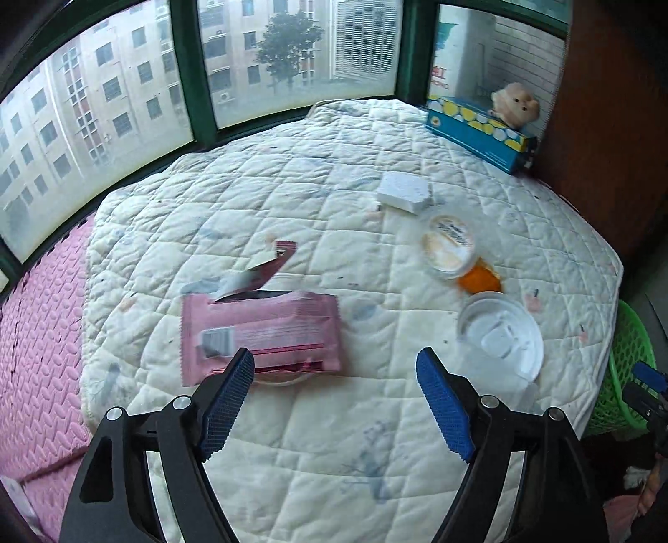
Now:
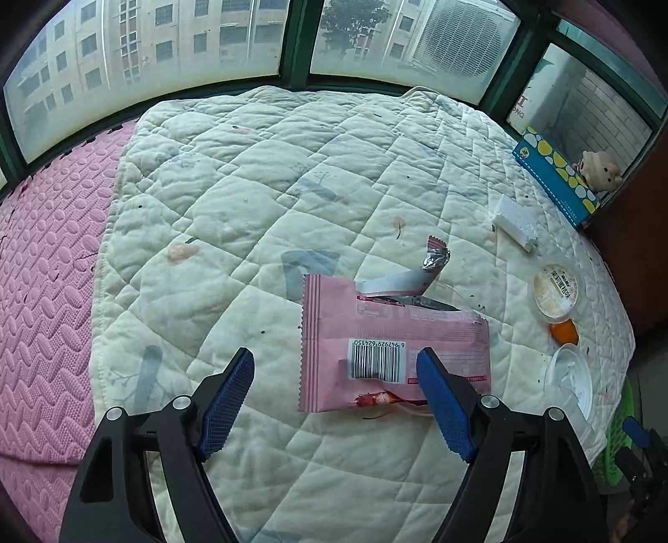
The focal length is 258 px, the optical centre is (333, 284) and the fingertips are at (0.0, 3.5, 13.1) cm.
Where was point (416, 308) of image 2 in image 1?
[250, 300]
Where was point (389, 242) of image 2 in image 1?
[261, 256]
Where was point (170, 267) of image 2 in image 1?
[122, 314]
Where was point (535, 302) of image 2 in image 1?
[427, 262]
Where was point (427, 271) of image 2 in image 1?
[253, 270]
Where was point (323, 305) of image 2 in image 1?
[191, 313]
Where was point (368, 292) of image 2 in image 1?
[216, 298]
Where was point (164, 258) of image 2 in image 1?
[118, 310]
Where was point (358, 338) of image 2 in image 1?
[206, 329]
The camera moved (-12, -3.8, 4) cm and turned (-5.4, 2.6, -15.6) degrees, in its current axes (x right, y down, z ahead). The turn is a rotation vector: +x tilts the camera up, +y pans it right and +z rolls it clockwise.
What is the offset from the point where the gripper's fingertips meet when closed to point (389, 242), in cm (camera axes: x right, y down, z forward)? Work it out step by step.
Same point in image 1: (261, 256)
Lens distortion: small
With the camera's turn undone = (261, 256) rotated by (5.4, -2.6, 15.6) degrees = (261, 210)
Parallax in x = 261 - 389 = -128 px
Pixels from centre = 261 - 333 = -72 px
Depth = (focal length × move right - pixels from centre × move ahead) / parallax = (258 × (-12) - (-72) × 4) / (-128) = (-3096 - (-288)) / (-128) = -2808 / (-128) = 21.9 cm
Right of the camera ≈ 4.9 cm
Down from the camera ≈ -3.7 cm
Offset = (right, down, depth) - fingertips = (4.9, -3.7, 21.9) - (0.0, 3.5, 13.1) = (4.9, -7.2, 8.8) cm
Between the fingers? no
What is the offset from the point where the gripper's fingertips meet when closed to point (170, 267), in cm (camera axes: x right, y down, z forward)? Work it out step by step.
Same point in image 1: (122, 314)
Lens distortion: too large to triangulate
Depth ≈ 15.8 cm
Right of the camera ≈ -11.6 cm
Down from the camera ≈ -1.2 cm
Offset = (right, down, depth) - fingertips = (-11.6, -1.2, 15.8) - (0.0, 3.5, 13.1) = (-11.6, -4.7, 2.7) cm
Between the fingers? no
